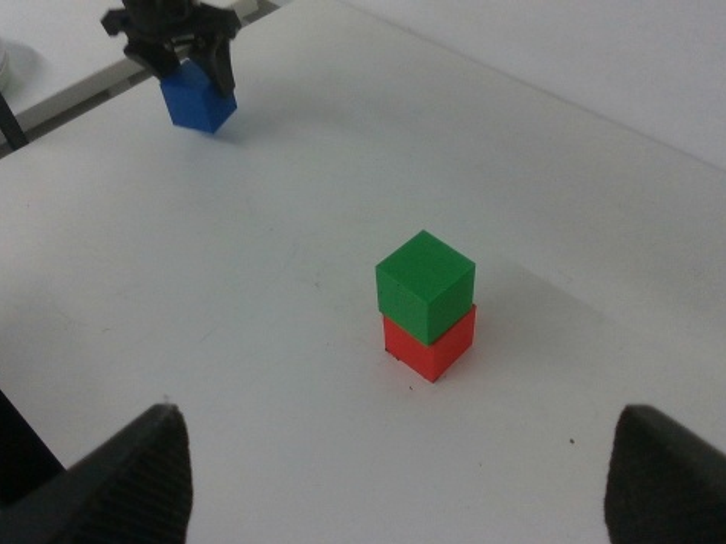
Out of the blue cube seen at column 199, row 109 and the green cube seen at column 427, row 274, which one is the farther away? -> blue cube
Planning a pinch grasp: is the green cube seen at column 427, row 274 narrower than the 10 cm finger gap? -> Yes
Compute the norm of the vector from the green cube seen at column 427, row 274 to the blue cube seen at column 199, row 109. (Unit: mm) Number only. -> 351
